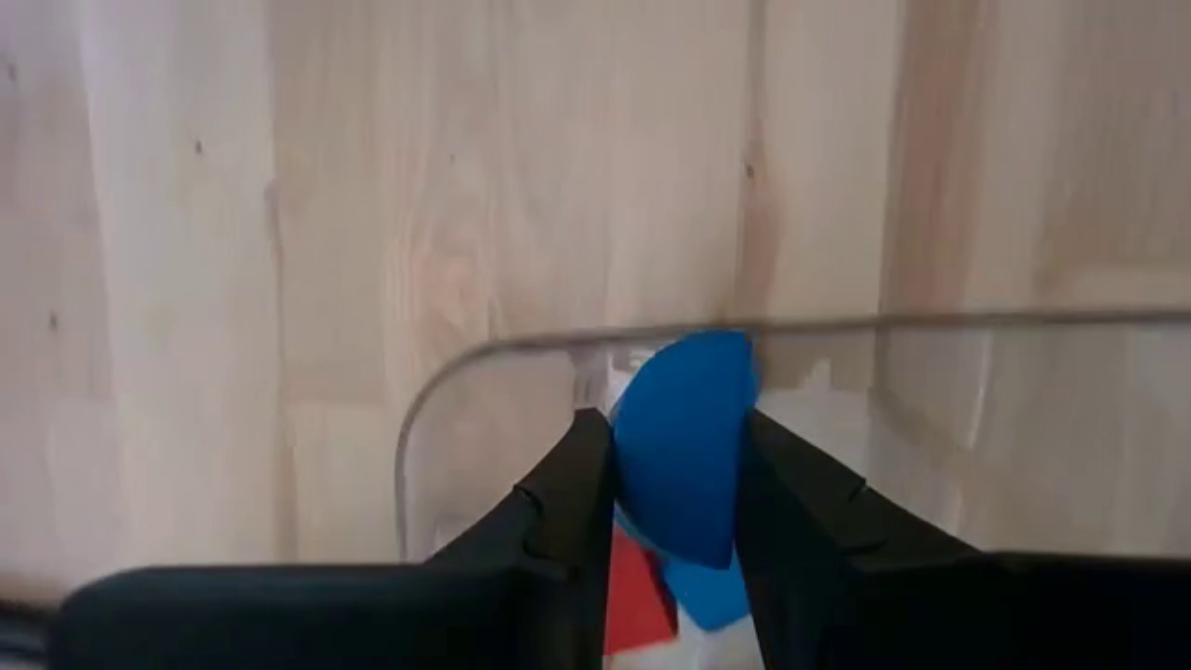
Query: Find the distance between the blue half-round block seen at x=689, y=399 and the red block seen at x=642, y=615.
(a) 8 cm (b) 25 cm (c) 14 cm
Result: (c) 14 cm
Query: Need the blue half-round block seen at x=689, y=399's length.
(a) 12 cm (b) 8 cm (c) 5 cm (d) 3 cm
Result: (d) 3 cm
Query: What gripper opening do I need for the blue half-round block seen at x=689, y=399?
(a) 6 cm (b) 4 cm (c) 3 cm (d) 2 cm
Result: (d) 2 cm
